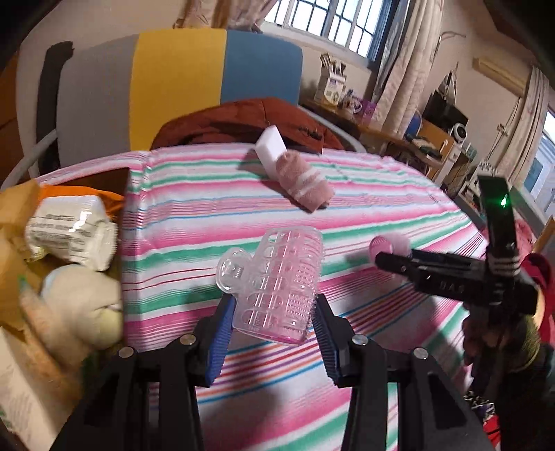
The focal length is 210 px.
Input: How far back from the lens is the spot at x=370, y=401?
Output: 4.4 centimeters.
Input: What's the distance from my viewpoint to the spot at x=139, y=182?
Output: 25.4 centimeters.
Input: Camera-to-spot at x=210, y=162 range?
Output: 31.9 centimeters.
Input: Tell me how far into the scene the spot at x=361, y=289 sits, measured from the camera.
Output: 20.8 centimeters.
